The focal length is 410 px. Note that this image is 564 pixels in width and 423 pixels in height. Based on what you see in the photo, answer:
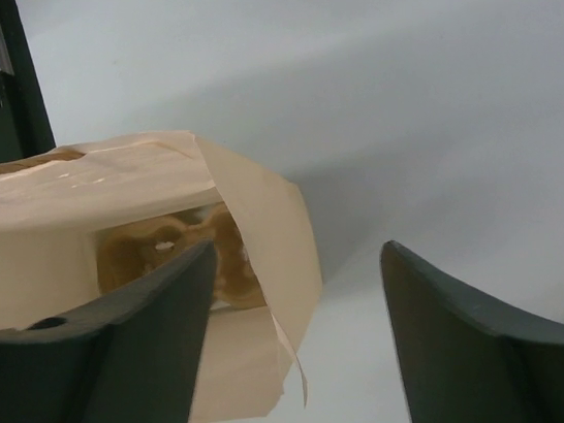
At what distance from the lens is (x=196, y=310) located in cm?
12.5

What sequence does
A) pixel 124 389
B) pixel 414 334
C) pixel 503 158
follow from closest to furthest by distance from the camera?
pixel 124 389
pixel 414 334
pixel 503 158

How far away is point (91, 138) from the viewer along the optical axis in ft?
1.506

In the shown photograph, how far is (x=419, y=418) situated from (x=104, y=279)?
1.226ft

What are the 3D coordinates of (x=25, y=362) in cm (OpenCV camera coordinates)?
(-3.1, 1.8, 5.1)

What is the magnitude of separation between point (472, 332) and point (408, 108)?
0.363m

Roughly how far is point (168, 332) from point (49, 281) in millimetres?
295

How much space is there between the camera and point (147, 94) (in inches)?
17.61

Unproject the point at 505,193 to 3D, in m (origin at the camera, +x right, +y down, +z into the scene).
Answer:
(0.219, -0.018, 0.383)

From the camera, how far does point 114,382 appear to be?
0.238 ft

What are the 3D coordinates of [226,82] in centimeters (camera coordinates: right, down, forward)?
(-5.9, -13.9, 43.1)

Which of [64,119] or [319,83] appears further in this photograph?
[64,119]

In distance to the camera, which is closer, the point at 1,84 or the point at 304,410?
the point at 304,410

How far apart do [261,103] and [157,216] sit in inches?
6.20

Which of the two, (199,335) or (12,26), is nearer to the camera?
(199,335)

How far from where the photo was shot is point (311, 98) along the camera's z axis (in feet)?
1.363

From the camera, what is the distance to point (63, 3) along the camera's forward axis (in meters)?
0.465

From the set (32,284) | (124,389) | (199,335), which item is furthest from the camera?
(32,284)

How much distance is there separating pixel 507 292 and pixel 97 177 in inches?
14.63

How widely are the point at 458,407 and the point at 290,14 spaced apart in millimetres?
421

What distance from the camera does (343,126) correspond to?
1.345 feet

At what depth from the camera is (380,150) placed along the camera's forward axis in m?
0.404

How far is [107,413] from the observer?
7.2cm
